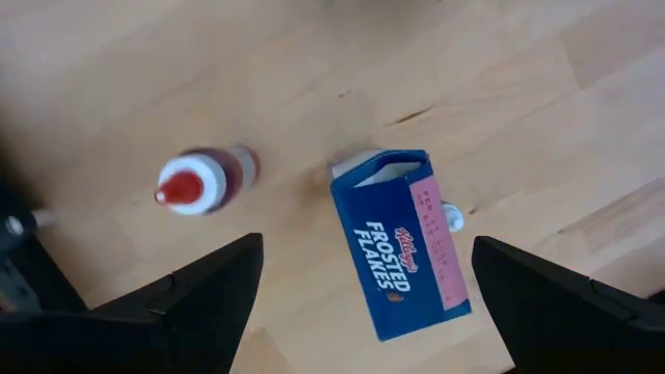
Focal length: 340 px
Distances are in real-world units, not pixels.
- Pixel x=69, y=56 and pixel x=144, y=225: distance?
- 128 mm
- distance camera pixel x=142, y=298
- 63 mm
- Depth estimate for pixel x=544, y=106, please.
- 252 mm
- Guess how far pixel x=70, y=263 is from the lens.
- 253 mm
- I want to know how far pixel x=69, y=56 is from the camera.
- 230 mm
